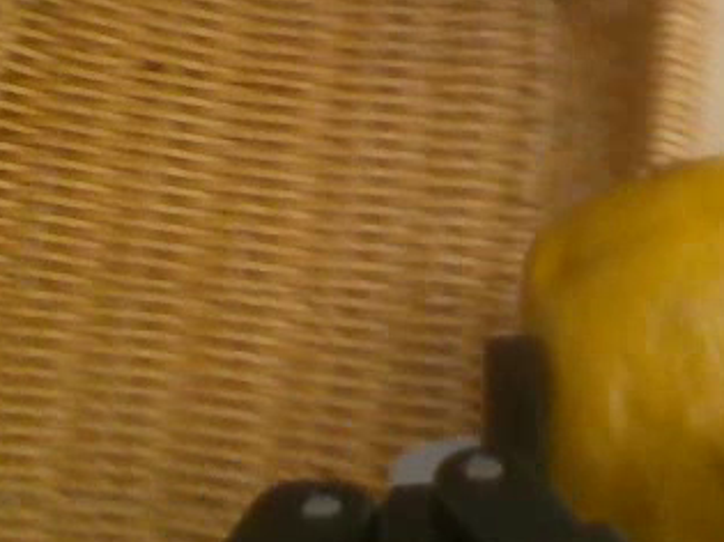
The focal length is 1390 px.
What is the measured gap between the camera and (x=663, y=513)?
0.520 ft

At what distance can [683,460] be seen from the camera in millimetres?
157

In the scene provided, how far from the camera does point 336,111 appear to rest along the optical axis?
379 millimetres

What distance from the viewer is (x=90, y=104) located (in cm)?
40.3

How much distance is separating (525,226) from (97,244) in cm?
12.2

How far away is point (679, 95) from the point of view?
0.285 metres

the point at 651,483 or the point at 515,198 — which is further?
the point at 515,198

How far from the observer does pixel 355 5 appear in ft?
1.250

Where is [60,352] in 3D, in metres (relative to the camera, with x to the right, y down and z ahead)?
(-0.083, 0.022, 0.395)

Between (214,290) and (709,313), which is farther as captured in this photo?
(214,290)

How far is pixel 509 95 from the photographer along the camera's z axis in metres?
0.364

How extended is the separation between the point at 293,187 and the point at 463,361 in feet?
0.223

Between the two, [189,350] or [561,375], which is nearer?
[561,375]

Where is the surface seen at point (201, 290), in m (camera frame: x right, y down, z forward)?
(-0.044, 0.005, 0.385)

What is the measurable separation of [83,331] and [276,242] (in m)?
0.060

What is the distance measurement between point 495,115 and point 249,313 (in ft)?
0.279

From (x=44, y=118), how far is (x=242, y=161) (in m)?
0.062

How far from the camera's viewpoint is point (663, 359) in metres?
0.161

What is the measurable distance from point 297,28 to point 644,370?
0.800ft

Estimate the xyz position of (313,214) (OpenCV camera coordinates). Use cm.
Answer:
(-1.3, -1.5, 37.8)

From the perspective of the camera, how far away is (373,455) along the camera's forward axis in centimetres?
36.4
